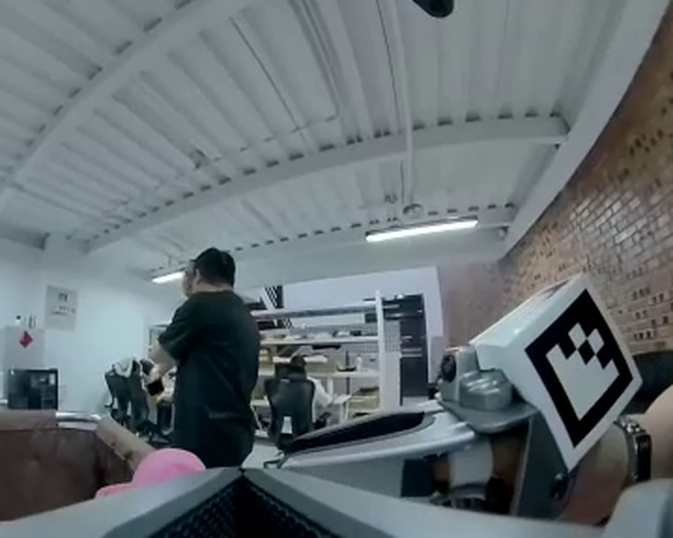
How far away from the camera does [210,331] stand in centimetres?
98.2

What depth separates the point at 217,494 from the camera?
0.067m

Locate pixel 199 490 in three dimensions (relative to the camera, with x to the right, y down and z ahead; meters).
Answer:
(-0.039, 0.069, 0.063)

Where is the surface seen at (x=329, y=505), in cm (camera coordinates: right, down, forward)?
(0.3, 6.8, 6.7)

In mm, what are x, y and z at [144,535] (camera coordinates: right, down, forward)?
(-40, 62, 36)

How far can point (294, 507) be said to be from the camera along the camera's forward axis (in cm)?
6.5

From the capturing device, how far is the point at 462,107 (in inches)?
94.43

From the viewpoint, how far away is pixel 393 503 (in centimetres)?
6.9

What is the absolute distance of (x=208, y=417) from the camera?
873 millimetres

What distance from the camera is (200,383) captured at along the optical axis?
2.984 feet

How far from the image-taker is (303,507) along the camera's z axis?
0.065 metres

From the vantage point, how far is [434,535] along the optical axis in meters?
0.054
